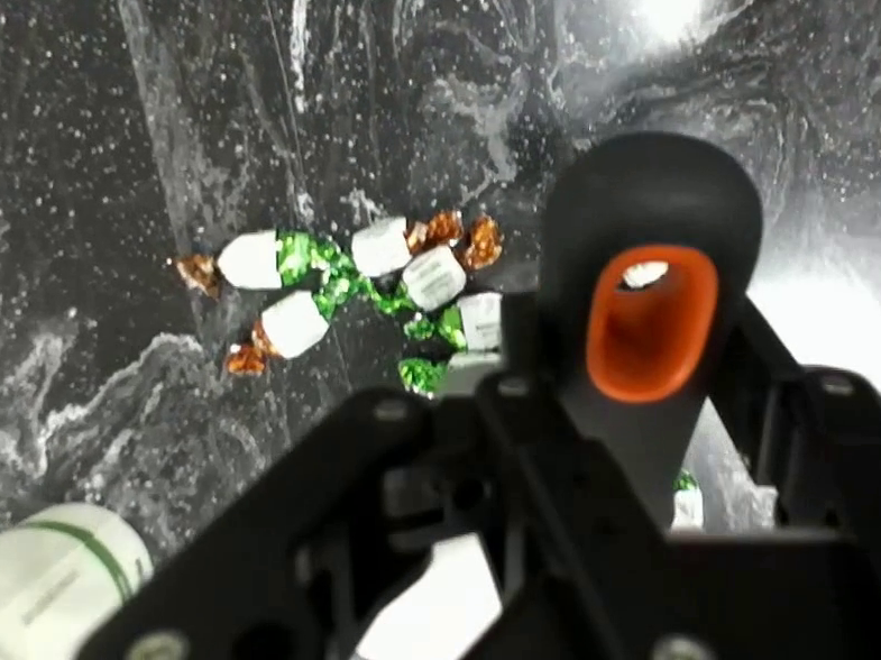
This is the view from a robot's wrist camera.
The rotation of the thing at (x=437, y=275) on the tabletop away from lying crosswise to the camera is 31°.
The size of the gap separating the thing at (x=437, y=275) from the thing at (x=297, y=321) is 1.5 cm.
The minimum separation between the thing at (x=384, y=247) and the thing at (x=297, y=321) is 1.9 cm.
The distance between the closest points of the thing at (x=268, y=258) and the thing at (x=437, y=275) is 1.9 cm.
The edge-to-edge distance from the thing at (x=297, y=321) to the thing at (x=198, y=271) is 1.8 cm.
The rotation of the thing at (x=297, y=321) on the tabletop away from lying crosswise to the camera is 42°.
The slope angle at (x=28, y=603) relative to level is 83°.
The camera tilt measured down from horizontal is 79°.
